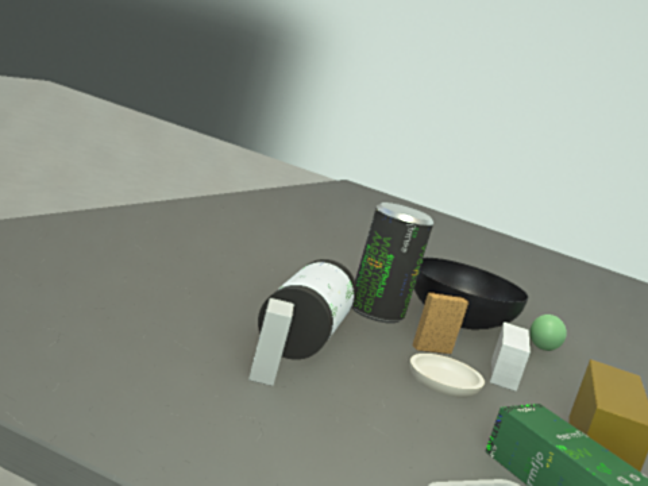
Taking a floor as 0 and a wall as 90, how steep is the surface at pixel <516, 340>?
2 deg
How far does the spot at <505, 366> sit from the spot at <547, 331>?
6.2in
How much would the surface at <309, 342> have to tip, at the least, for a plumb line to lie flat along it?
0 deg
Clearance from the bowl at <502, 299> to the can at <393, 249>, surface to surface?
0.6in
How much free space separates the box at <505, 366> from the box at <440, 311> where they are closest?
1.7in
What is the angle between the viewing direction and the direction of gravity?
76 deg
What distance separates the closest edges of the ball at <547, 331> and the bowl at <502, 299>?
0.7in
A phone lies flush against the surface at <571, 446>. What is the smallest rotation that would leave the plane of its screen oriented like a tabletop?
0 deg
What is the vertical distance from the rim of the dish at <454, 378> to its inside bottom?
0.4in
